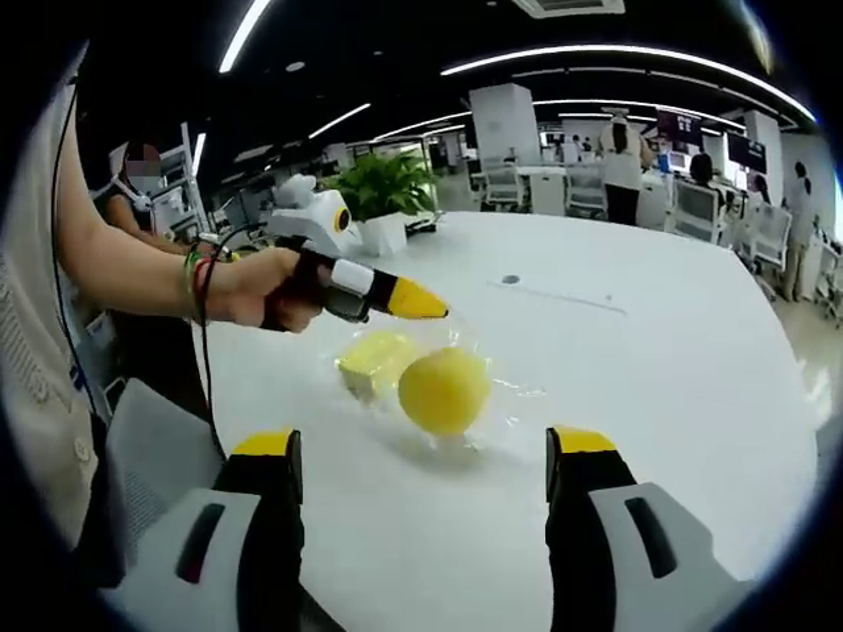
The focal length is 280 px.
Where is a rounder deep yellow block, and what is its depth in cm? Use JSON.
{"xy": [443, 389], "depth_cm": 23.2}
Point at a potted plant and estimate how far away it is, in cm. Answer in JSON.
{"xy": [382, 187], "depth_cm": 72.9}
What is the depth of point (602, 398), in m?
0.27
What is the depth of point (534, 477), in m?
0.22
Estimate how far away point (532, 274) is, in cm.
56.9
